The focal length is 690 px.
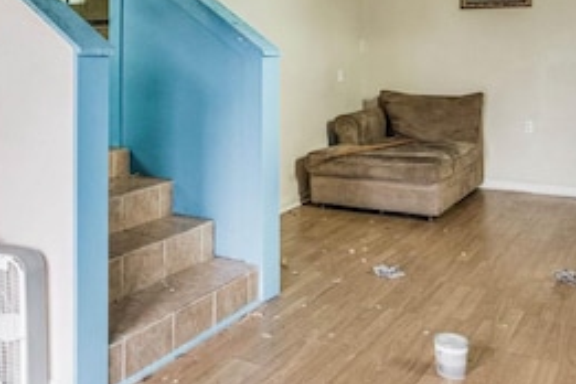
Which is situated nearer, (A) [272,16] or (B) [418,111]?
(A) [272,16]

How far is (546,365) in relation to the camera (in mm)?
2865

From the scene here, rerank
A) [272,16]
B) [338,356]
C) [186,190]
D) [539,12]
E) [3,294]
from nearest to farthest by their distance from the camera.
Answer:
[3,294]
[338,356]
[186,190]
[272,16]
[539,12]

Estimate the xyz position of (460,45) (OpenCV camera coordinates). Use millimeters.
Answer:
(1487, -1316, 6247)

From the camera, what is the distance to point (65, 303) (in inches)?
84.8

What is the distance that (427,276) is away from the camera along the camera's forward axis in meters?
3.85

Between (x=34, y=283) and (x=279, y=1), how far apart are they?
132 inches

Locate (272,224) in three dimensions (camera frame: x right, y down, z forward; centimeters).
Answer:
(-9, 14, 334)

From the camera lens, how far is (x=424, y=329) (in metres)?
3.14

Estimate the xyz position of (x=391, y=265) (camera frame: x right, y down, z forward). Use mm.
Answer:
(542, 383, 4010)

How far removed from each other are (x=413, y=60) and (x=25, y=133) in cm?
481

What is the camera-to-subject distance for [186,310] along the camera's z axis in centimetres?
274

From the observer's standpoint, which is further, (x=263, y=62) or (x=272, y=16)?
(x=272, y=16)

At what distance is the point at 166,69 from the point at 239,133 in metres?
0.53

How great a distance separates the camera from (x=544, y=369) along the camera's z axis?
282cm

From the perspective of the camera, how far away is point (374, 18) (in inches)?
255

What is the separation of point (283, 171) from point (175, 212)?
1.83 metres

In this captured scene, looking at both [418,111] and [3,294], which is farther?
[418,111]

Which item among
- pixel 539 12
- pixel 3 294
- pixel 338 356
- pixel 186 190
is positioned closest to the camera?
pixel 3 294

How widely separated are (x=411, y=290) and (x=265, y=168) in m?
0.99

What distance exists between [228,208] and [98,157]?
123 centimetres

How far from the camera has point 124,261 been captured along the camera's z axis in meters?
2.75

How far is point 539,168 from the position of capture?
20.3ft
